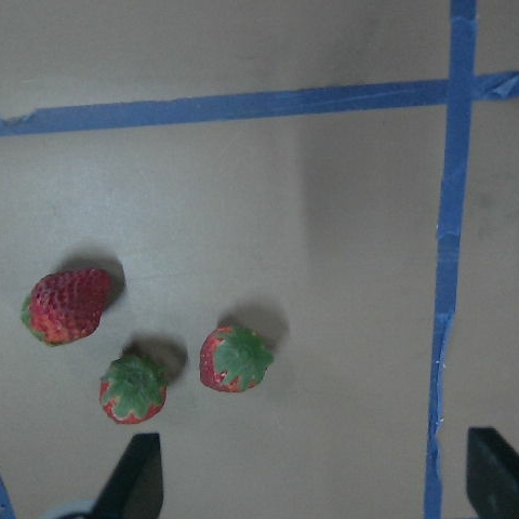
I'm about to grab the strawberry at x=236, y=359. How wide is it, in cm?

3.2cm.

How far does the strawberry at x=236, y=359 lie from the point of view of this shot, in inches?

8.5in.

